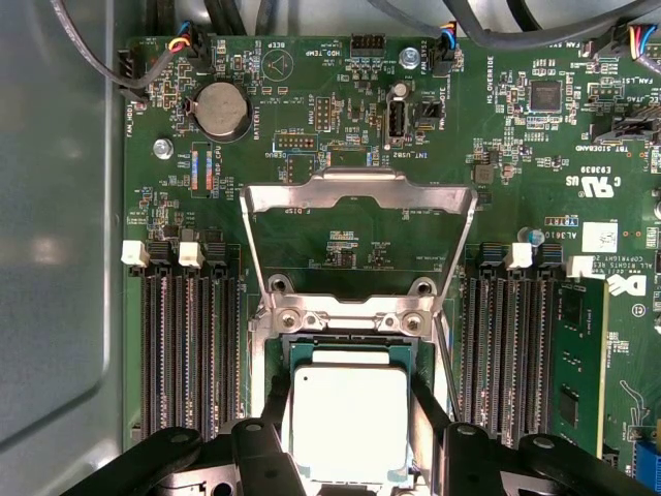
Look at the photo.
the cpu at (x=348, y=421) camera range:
15.0 cm.
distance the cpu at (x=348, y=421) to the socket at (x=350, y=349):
2.6 cm.
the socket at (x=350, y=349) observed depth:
15.3 cm.
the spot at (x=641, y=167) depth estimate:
15.4 cm.
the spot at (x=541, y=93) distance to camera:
15.5 cm.
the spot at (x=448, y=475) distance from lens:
8.7 cm.
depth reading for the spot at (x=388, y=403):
15.0 cm.
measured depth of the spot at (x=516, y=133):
15.6 cm.
